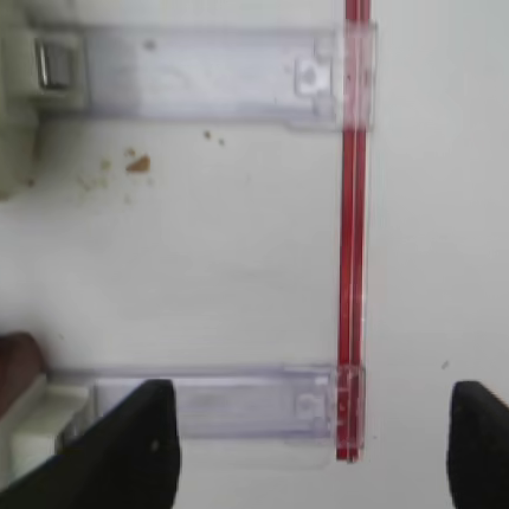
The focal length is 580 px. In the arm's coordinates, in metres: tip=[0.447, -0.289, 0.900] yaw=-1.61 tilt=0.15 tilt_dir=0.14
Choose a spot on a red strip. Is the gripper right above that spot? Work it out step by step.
Red strip: at (352, 237)
Going straight down, the gripper lands at: (319, 269)
Gap right in the picture: about 0.013 m
Gap up in the picture: about 0.015 m
Picture right, in the arm's axes = (cos(yaw), sin(yaw)) = (cos(-1.61), sin(-1.61)) = (-0.039, -0.999)
Picture up, in the arm's axes = (-sin(yaw), cos(yaw)) = (0.999, -0.039)
Move = gap right * picture right + gap up * picture up = 0.013 * (-0.039, -0.999) + 0.015 * (0.999, -0.039) = (0.014, -0.014) m
New position = tip + move = (0.447, -0.289) + (0.014, -0.014) = (0.461, -0.303) m
Length of the move = sqrt(0.014^2 + (-0.014)^2) = 0.01980 m
Lined up (within 0.02 m)? 0.01980 < 0.02, so yes
